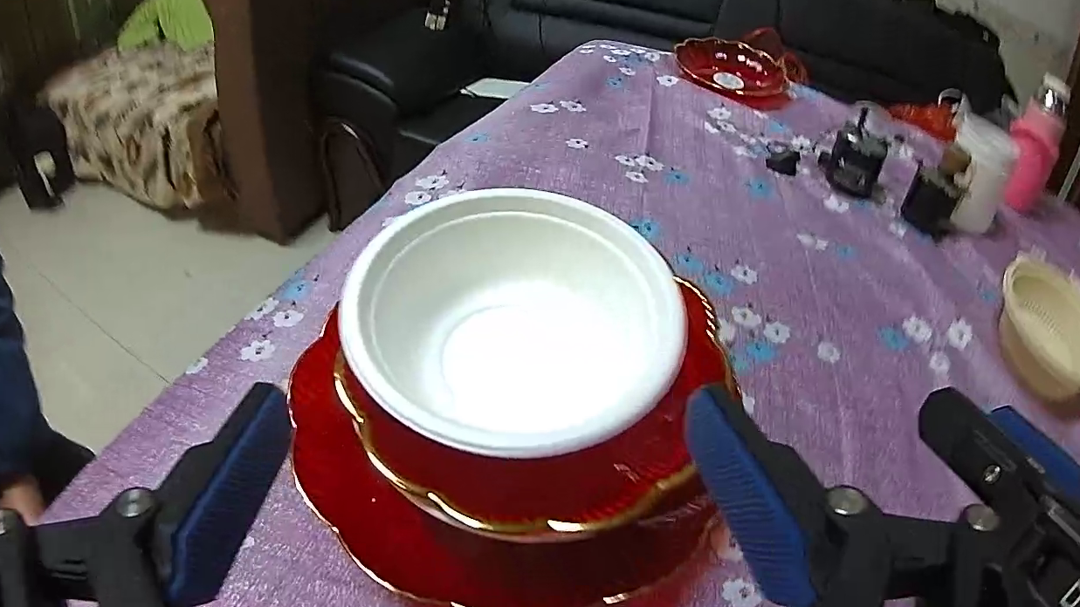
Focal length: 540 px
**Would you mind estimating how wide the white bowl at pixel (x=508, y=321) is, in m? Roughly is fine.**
Approx. 0.13 m

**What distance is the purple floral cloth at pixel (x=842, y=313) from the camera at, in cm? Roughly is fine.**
Approx. 33 cm

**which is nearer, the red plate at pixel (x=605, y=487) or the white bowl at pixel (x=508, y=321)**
The red plate

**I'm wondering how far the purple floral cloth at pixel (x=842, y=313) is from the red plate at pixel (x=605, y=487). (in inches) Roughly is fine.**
Approx. 11 in

